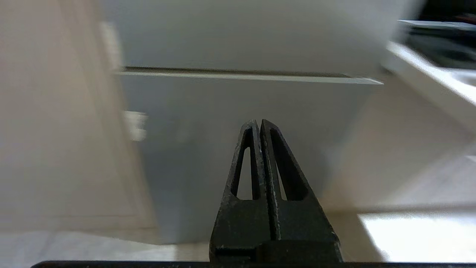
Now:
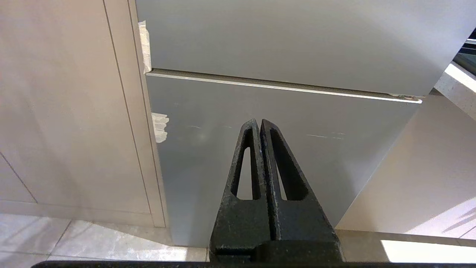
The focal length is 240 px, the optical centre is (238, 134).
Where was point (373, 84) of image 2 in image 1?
[334, 69]
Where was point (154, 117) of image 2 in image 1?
[131, 115]
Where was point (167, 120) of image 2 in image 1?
[146, 117]
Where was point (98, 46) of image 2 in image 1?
[67, 49]
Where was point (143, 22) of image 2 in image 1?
[112, 22]
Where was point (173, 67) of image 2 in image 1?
[146, 65]
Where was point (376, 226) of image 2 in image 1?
[352, 201]
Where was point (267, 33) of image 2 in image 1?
[233, 27]
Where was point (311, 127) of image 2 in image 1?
[282, 114]
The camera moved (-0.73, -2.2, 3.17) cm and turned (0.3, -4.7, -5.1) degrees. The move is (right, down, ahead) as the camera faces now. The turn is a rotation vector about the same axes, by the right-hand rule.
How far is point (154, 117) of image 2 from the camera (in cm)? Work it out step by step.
In image 1: (131, 115)
Lens distortion: small
Without the rotation = (131, 115) rotated by (-0.3, 4.7, 5.1) degrees = (156, 109)
Shift in y = 109 − 117 = -8 px, too small to triangulate
Depth by eye ≈ 57.4 cm
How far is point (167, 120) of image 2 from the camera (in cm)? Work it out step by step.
In image 1: (146, 117)
Lens distortion: small
Without the rotation = (146, 117) rotated by (-0.3, 4.7, 5.1) degrees = (170, 112)
Shift in y = 112 − 120 = -8 px, too small to triangulate
Depth by eye ≈ 58.1 cm
